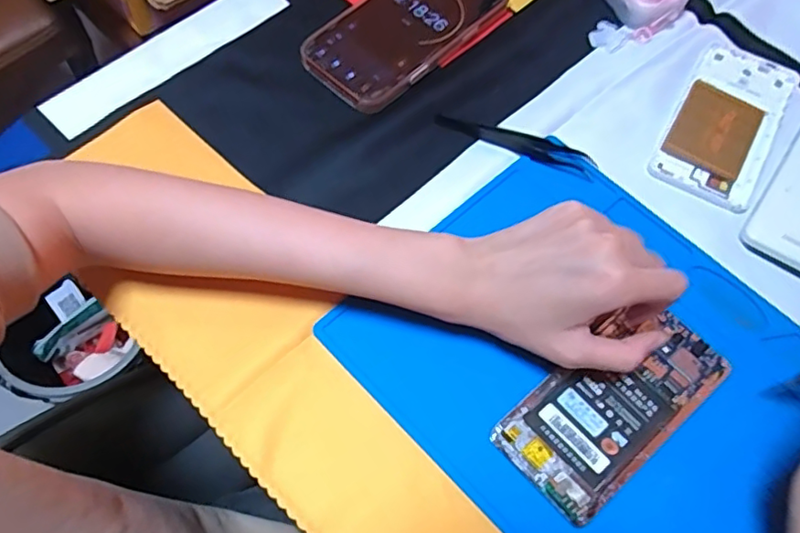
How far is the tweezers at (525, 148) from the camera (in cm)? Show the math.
Edge pixels: (437, 114), (595, 167)
Physical span parallel to the image plane ≈ 11.9 cm
Span in pixels = √((595 - 437)² + (167 - 114)²) = 167 px
Focal length ≈ 570 px
Distance from the camera = focal length × physical span / span in pixels = 570 × 11.9 / 167 = 40.6 cm
